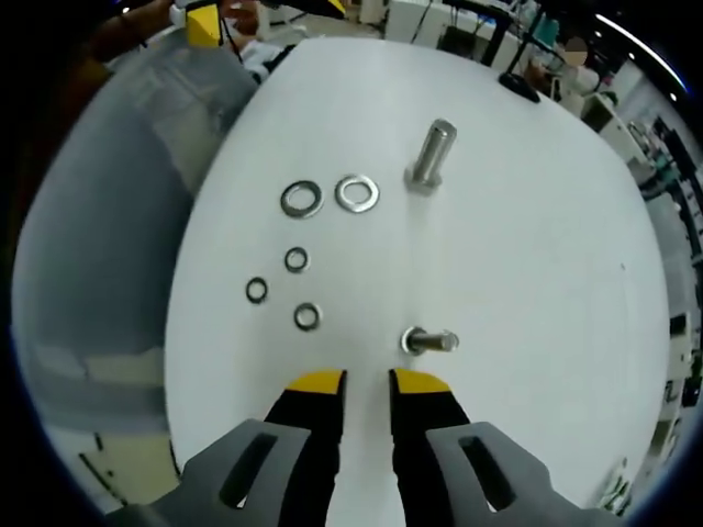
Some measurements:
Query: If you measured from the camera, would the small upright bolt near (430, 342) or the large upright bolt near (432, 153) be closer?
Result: The small upright bolt
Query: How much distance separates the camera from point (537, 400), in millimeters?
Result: 138 mm
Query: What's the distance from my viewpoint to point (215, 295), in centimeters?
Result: 15.2 cm
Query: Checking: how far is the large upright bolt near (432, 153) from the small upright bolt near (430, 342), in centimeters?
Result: 12.7 cm
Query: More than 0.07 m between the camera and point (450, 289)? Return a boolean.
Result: True
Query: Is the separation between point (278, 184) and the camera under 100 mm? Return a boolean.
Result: False
